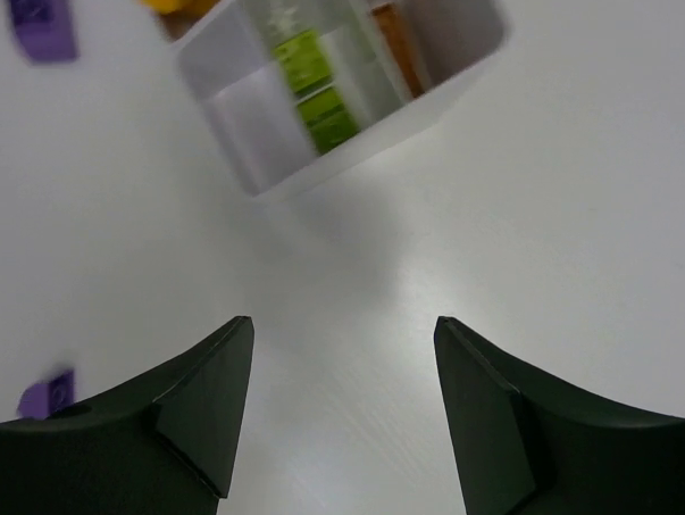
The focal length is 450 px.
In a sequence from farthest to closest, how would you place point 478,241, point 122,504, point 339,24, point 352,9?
point 478,241
point 339,24
point 352,9
point 122,504

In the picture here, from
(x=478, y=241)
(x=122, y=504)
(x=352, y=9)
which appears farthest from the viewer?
(x=478, y=241)

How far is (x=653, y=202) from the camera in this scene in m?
0.319

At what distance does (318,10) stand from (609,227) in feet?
0.822

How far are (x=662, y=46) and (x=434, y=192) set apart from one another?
19.3 cm

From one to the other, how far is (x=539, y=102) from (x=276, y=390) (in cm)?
28.3

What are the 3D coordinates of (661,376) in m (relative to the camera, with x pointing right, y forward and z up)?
(0.239, 0.325, -0.089)

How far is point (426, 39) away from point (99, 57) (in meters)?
0.230

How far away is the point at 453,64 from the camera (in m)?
0.260

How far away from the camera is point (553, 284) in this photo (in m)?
0.323

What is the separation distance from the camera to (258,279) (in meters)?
0.327

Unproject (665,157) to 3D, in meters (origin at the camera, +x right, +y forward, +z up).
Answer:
(0.234, 0.317, 0.073)

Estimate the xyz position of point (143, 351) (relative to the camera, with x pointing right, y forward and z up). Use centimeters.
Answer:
(-14.7, 33.2, -7.0)

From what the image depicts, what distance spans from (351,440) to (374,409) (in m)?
0.029

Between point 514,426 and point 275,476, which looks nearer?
point 514,426

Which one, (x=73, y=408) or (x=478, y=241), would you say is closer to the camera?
(x=73, y=408)

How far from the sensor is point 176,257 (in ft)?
1.075

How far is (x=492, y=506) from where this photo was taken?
0.091 meters

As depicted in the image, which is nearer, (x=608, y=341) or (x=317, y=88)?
(x=317, y=88)

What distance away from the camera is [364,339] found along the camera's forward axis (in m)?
0.328

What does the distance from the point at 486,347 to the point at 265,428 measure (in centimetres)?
26.3

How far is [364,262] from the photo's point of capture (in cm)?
32.5

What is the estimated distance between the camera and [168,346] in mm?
332
